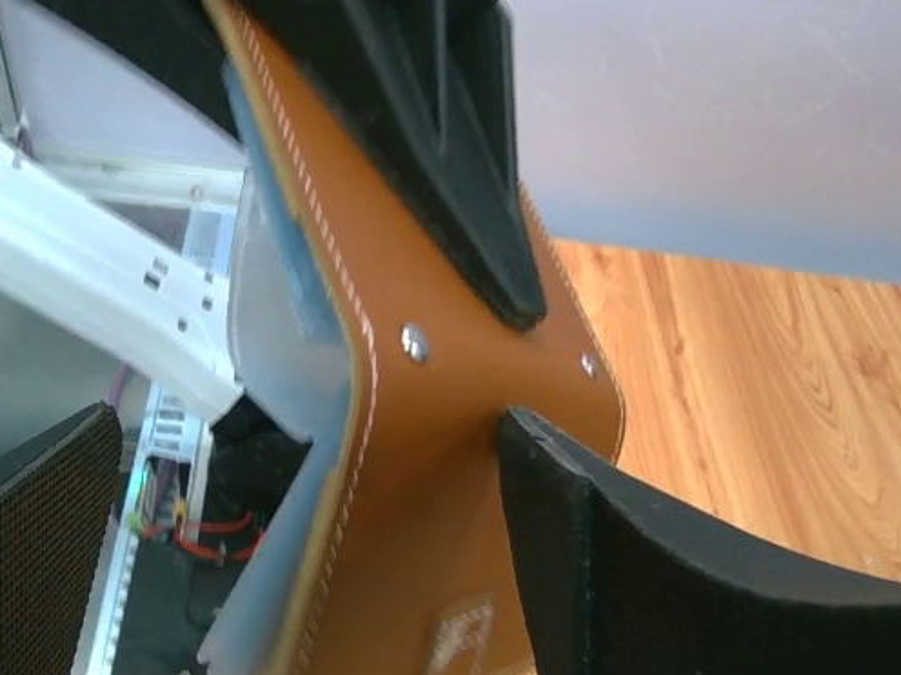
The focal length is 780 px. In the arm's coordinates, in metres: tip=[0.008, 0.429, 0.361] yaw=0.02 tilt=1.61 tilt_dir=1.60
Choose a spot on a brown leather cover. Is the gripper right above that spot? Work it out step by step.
Brown leather cover: at (402, 625)
Where the gripper would land: (308, 428)
Gap right in the picture ≈ 0.018 m
Gap up in the picture ≈ -0.034 m
Picture right, in the arm's axes = (cos(yaw), sin(yaw)) = (cos(0.02), sin(0.02)) = (1.000, 0.020)
Picture up, in the arm's axes = (-sin(yaw), cos(yaw)) = (-0.020, 1.000)
Move = gap right × picture right + gap up × picture up = 0.018 × (1.000, 0.020) + (-0.034) × (-0.020, 1.000) = (0.019, -0.034) m
New position = tip + move = (0.008, 0.429) + (0.019, -0.034) = (0.027, 0.395) m
Length of the move = √(0.019² + (-0.034)²) = 0.039 m
Lined up (within 0.02 m)? 0.039 ≥ 0.02, so no
